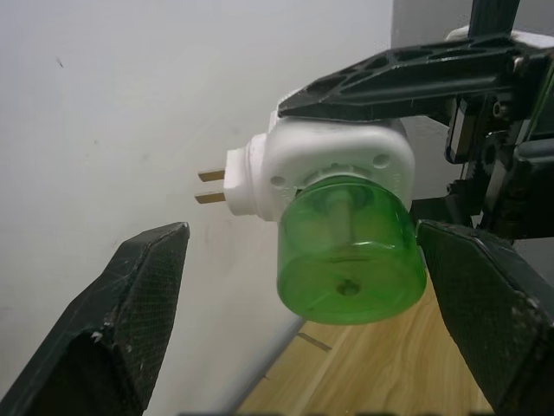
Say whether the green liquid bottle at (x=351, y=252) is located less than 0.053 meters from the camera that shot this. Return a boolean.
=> False
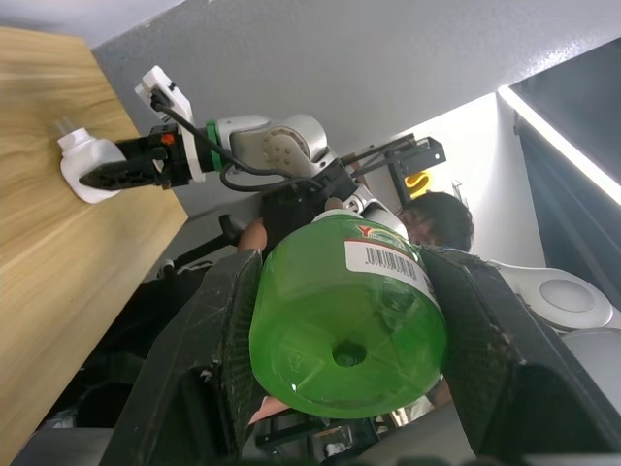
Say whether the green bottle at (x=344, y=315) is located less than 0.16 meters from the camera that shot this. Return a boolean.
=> True
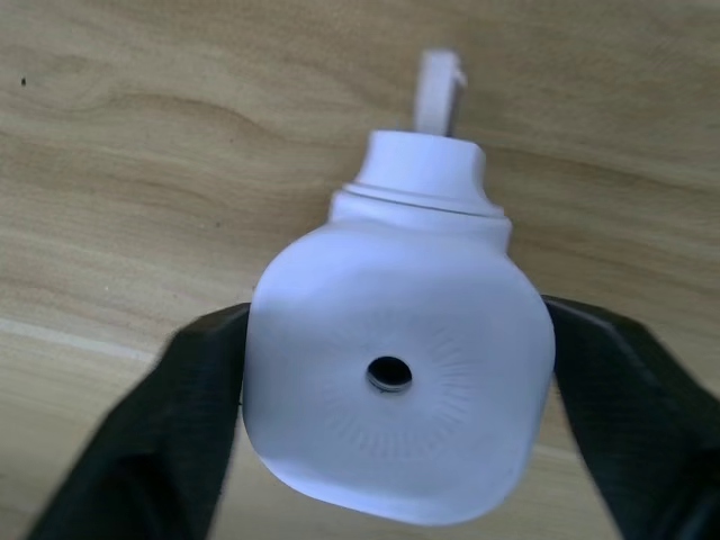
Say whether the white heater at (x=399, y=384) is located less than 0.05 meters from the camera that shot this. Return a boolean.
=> False
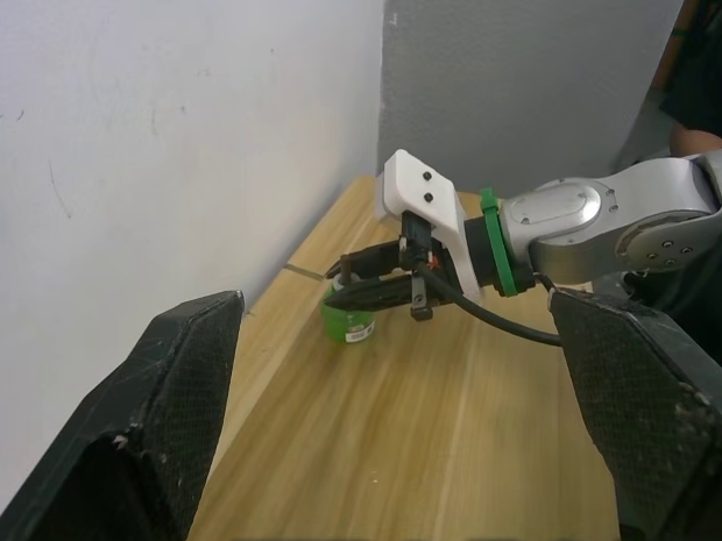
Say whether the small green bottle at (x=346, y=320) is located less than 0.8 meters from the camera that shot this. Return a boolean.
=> True
